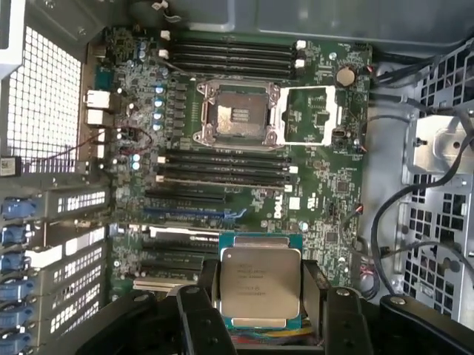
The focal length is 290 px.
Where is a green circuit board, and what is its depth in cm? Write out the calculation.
Position in the image: (298, 184)
Edge pixels: (113, 145), (361, 165)
Size in pixels = sqrt((361 - 113)^2 + (165 - 145)^2) = 249 px
Actual size ≈ 28.3 cm
Depth = focal length * actual size / size in pixels = 290 * 28.3 / 249 = 33.0 cm
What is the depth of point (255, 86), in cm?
32.9
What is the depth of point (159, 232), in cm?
26.8
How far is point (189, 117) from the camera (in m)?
0.330
